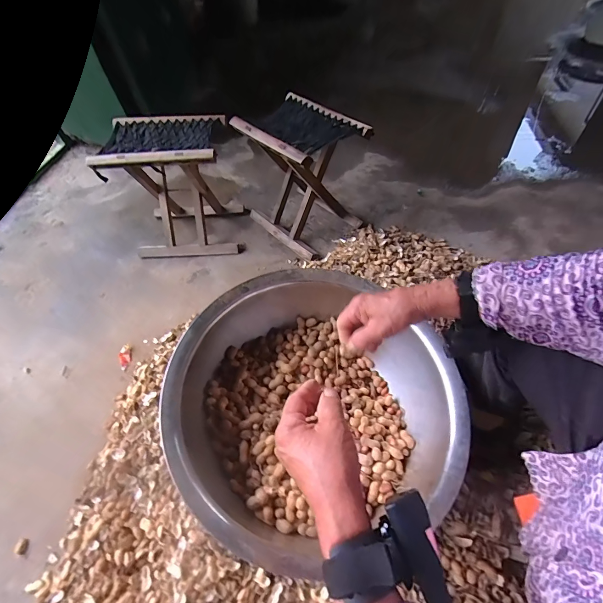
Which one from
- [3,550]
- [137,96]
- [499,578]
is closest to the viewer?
[499,578]

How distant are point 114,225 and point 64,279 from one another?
25.5cm

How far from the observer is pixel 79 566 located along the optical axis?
595 millimetres

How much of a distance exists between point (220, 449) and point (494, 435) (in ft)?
1.696

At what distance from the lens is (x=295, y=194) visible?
121.8 cm

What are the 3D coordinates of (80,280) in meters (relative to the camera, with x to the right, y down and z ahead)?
(-0.662, -0.064, 1.013)

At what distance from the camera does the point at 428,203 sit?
43.30 inches

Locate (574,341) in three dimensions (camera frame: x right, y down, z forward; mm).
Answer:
(281, 41, 348)

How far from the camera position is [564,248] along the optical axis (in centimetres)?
95.1

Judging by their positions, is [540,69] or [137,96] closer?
[137,96]

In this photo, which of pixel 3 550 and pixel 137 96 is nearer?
pixel 3 550

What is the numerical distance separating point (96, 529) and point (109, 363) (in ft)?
1.200

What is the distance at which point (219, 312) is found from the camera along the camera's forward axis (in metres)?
0.592

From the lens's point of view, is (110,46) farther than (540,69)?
No

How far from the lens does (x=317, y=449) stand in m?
0.271

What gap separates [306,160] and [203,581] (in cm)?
81.8

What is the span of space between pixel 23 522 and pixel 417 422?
78.4 centimetres

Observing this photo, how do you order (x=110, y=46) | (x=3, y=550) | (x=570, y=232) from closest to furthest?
(x=3, y=550), (x=570, y=232), (x=110, y=46)

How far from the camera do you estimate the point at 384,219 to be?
3.578ft

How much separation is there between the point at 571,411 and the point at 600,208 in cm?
91.6

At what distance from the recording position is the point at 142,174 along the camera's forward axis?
90.6 cm

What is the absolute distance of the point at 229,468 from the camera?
0.536 m

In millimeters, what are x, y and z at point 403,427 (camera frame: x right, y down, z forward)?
(184, 228, 612)
